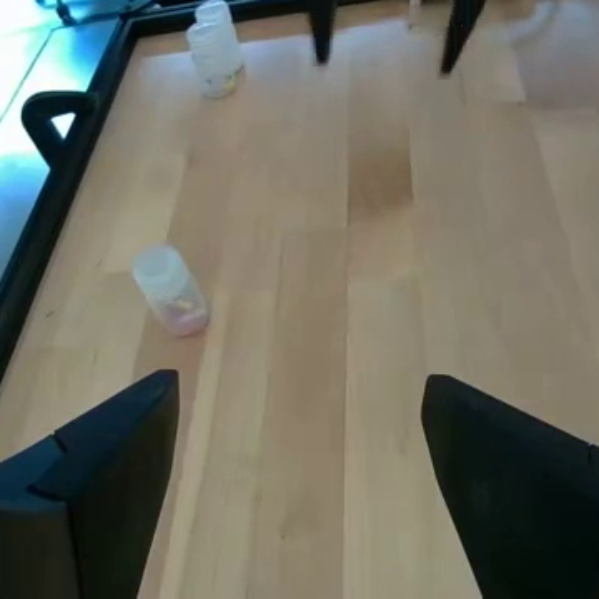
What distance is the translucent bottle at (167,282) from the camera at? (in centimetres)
approx. 33 centimetres
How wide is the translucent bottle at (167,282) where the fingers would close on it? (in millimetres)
approx. 32 millimetres
